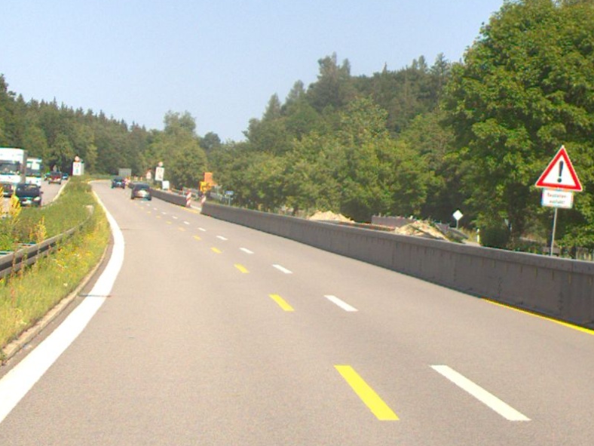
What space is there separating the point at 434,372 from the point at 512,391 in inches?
101

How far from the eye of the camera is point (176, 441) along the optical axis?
53.6 ft

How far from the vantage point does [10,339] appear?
76.9 ft

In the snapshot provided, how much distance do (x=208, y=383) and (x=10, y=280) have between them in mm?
10850

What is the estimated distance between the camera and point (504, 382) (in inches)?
851

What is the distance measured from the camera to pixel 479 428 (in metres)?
17.3

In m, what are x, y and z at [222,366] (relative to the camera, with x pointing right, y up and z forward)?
(-0.67, -1.30, 23.53)

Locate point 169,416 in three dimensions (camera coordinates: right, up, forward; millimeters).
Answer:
(-895, -1350, 18178)

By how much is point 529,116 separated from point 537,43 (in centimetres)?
224

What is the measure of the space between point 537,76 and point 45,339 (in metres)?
52.9

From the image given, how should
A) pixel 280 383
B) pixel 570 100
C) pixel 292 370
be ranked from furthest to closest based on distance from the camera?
pixel 570 100
pixel 292 370
pixel 280 383

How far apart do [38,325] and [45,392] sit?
5.77 meters

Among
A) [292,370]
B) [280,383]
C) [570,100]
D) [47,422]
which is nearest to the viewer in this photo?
[47,422]

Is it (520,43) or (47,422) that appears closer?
(47,422)

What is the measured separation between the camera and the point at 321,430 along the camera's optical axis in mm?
17193

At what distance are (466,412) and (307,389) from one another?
95.4 inches

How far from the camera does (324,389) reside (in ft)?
68.1

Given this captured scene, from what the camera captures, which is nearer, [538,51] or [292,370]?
[292,370]

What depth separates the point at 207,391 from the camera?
20.3m

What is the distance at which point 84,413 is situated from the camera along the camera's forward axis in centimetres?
1842

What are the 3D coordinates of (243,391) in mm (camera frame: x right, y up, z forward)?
(-420, -1314, 20357)

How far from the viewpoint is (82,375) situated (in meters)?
22.2

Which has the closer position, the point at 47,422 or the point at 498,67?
the point at 47,422
